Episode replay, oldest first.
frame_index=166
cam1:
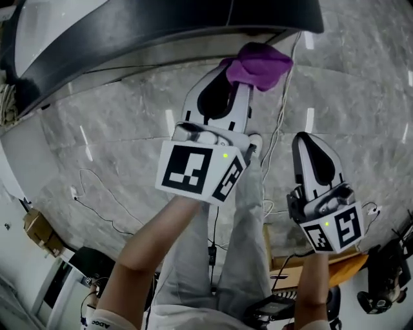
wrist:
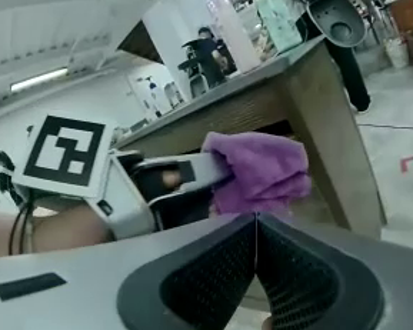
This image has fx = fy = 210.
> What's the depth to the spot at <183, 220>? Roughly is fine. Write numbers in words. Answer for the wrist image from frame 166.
Twenty-one centimetres.
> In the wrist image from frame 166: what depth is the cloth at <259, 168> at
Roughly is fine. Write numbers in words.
Nineteen centimetres.
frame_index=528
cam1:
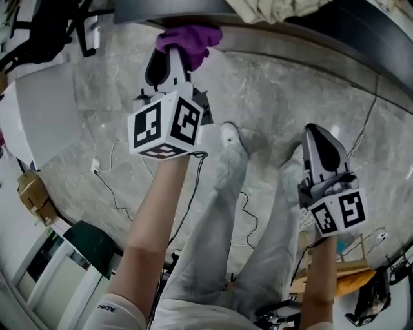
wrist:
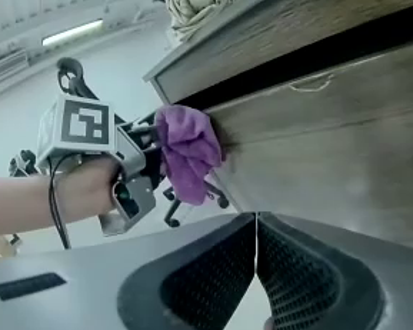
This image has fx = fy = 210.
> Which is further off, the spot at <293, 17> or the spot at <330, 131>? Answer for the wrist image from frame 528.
The spot at <330, 131>.
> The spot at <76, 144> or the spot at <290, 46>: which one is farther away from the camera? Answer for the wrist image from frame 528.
The spot at <76, 144>.
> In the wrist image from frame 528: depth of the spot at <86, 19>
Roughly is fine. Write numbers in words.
Three hundred twenty-one centimetres.
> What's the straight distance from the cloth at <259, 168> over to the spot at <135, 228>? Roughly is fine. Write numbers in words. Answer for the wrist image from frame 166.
Eleven centimetres.
